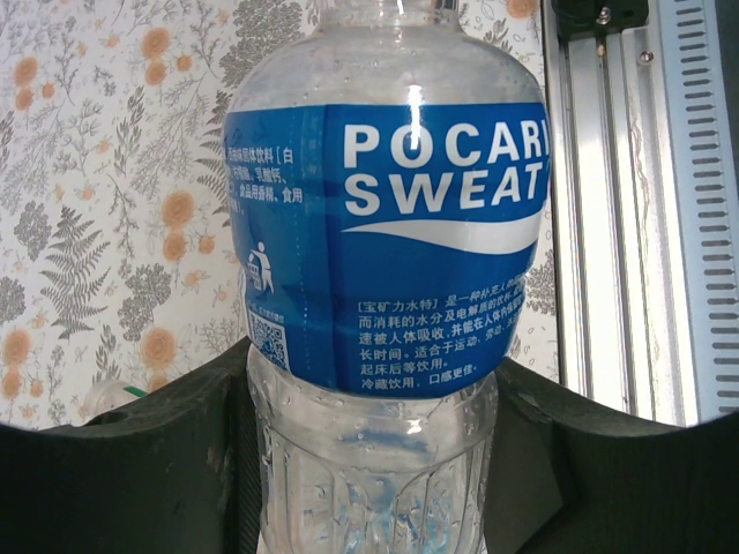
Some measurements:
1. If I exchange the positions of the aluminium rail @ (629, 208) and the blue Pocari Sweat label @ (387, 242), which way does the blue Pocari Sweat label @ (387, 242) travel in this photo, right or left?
Right
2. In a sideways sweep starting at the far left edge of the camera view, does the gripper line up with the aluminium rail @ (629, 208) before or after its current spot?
After
